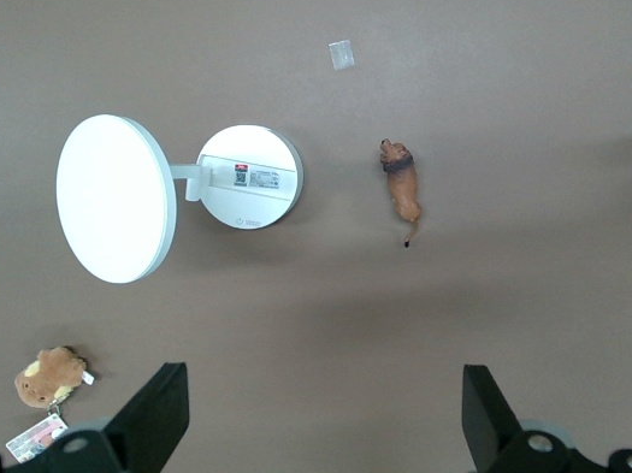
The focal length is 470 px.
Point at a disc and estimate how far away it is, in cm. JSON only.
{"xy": [246, 176], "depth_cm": 52.8}
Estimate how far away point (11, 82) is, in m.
0.561
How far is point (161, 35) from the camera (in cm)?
54.2
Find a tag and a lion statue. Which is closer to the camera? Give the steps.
Tag: at (36, 437), depth ≈ 61.1 cm
Lion statue: at (400, 185), depth ≈ 50.1 cm
Comparison: 50.1 < 61.1
Closer: lion statue
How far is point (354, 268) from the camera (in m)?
0.564
